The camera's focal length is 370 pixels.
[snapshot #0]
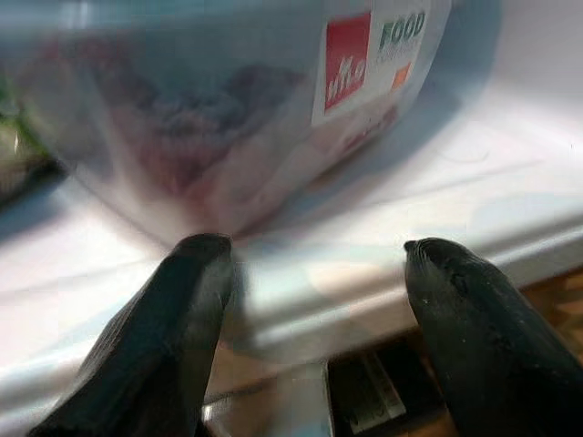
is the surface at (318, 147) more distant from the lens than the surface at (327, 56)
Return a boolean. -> True
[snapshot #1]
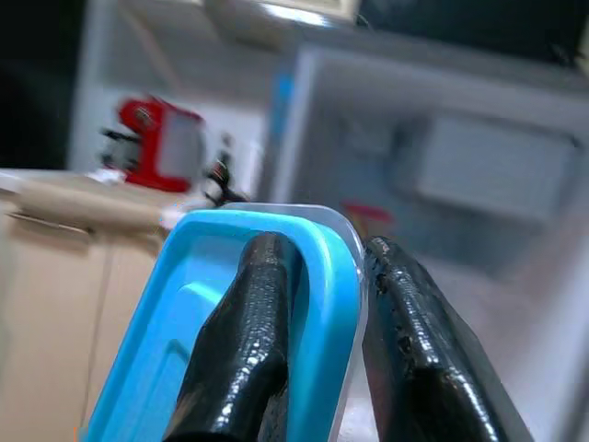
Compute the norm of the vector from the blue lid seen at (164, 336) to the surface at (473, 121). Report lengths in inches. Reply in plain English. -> The distance from the blue lid seen at (164, 336) to the surface at (473, 121) is 16.6 in.
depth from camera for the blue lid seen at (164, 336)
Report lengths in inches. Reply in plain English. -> The distance between the lens and the blue lid seen at (164, 336) is 6.4 in.
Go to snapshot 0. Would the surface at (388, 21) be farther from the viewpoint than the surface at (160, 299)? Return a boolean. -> True
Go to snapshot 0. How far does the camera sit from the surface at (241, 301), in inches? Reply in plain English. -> The surface at (241, 301) appears at a camera distance of 4.0 in.
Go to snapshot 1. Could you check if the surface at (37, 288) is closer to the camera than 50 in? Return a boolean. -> True
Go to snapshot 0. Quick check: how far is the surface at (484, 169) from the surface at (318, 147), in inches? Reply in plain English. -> The surface at (484, 169) and the surface at (318, 147) are 3.1 in apart.
